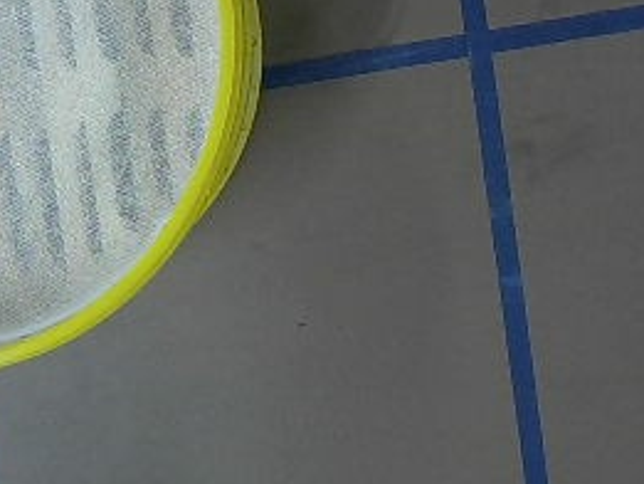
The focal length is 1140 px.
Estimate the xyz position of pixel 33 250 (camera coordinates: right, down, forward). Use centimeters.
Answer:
(-10.5, 0.3, 41.0)

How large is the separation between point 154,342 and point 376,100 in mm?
144

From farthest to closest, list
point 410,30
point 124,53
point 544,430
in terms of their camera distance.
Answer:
point 544,430
point 410,30
point 124,53

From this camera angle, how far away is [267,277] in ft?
1.64

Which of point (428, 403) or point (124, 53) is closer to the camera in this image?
point (124, 53)

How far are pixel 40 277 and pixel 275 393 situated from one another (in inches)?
5.41

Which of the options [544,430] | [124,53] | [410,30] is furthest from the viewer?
[544,430]

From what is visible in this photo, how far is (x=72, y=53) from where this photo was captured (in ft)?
1.30

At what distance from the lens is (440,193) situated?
1.617ft

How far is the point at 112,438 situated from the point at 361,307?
0.13m

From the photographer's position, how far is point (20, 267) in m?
0.41

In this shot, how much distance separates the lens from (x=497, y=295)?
0.50 metres

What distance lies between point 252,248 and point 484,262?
0.330ft

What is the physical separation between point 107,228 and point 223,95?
0.08 m

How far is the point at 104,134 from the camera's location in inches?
15.85

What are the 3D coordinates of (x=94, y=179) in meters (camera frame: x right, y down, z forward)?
(-0.081, -0.023, 0.405)

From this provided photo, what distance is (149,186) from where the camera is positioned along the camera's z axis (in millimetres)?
406

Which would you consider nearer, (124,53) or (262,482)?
(124,53)

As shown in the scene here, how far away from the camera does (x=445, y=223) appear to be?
1.624ft

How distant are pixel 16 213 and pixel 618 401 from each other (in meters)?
0.27

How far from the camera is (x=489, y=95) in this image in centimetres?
48.6

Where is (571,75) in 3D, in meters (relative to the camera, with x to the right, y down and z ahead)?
(0.105, -0.071, 0.484)
